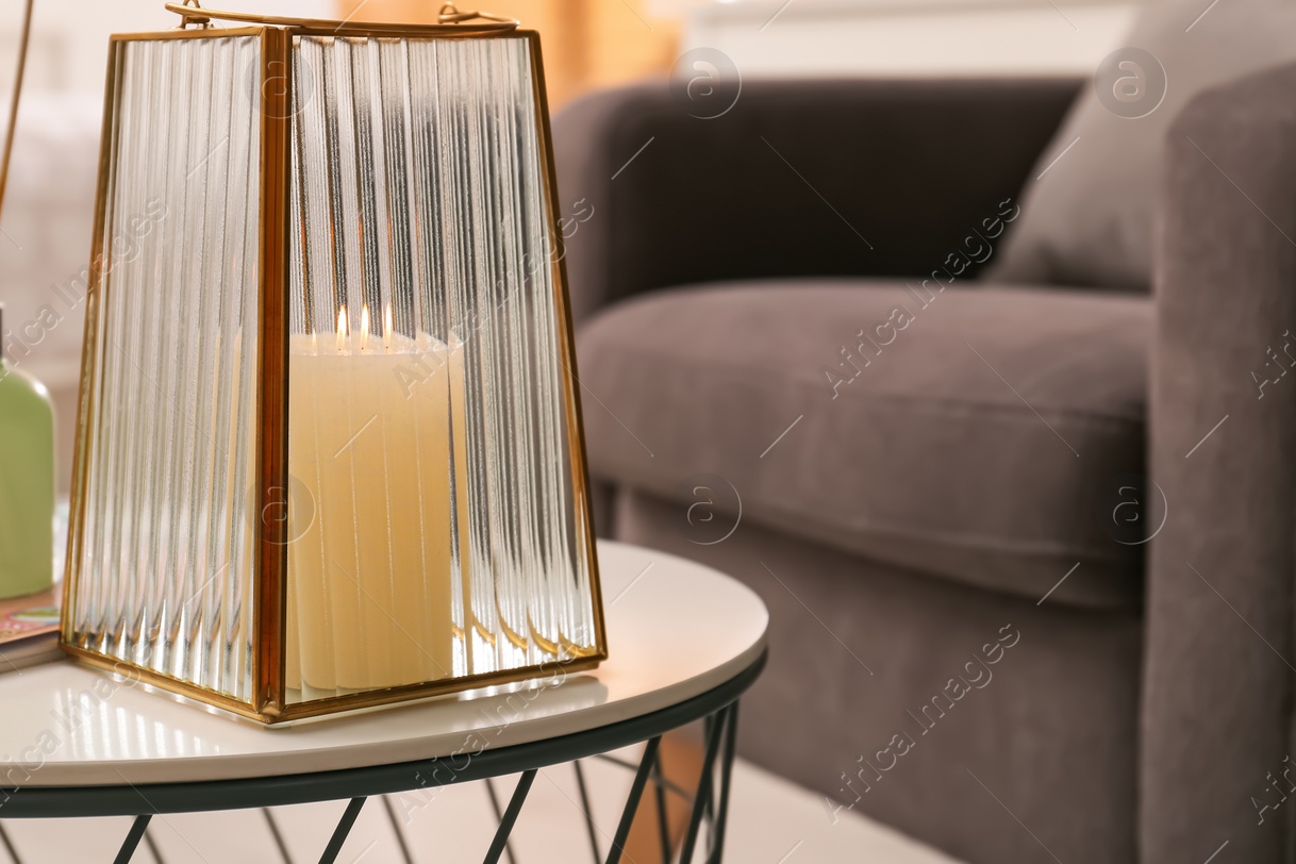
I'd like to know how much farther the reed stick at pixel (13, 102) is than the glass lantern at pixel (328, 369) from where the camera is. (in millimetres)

194

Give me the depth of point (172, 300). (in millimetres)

912

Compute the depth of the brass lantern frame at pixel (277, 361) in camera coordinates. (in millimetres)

864

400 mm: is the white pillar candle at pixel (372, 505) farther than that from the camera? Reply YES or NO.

YES

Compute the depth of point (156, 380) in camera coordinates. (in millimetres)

915

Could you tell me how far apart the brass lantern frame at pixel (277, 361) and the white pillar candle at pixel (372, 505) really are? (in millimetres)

66

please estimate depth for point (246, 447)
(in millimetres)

876

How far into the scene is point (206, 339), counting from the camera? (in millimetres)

895

